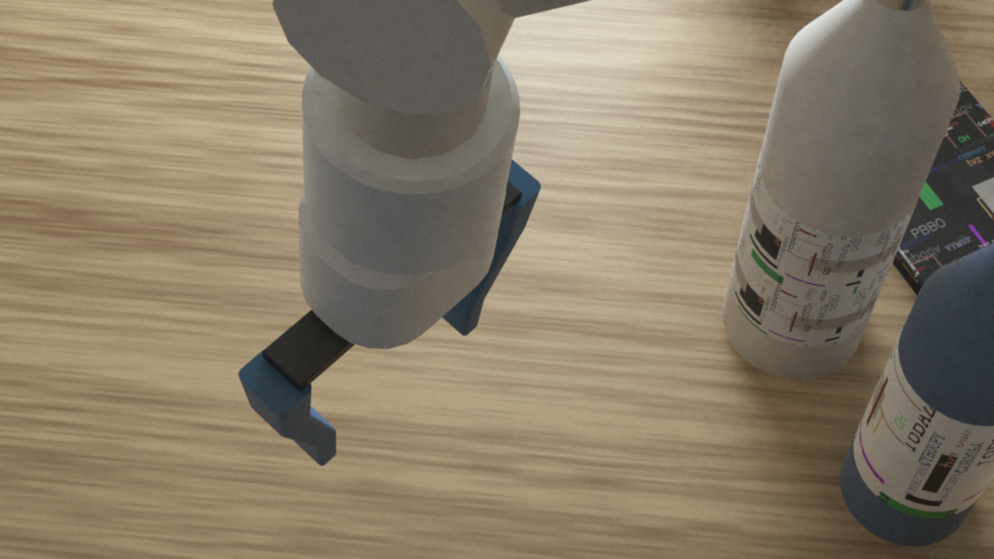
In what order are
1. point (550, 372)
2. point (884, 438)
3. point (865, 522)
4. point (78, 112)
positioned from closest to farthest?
point (884, 438)
point (865, 522)
point (550, 372)
point (78, 112)

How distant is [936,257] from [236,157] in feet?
1.52

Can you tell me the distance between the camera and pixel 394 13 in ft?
1.28

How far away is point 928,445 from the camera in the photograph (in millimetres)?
758

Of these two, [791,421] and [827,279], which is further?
[791,421]

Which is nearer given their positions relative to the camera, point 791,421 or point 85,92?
point 791,421

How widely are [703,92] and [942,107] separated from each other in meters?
0.33

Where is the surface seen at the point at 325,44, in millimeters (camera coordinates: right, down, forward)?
(-48, -65, 412)

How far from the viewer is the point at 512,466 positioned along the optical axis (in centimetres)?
88.0

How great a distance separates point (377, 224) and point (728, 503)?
448 mm

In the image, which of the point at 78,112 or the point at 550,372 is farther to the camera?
the point at 78,112

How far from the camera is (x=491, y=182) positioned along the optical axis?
1.581 ft

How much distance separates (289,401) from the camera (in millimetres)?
552

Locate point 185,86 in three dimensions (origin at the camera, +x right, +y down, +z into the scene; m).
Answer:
(-0.218, -0.135, 1.039)

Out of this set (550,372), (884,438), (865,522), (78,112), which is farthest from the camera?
(78,112)

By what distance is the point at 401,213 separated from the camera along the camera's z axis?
475 mm

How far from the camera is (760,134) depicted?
40.06 inches

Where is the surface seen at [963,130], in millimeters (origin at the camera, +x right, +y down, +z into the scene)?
(315, -101, 1002)

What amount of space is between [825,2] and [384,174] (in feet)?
2.29

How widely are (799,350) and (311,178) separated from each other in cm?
46.7

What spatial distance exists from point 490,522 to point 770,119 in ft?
0.92

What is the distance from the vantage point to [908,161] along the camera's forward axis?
73.5 centimetres

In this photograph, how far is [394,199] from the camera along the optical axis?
1.536ft
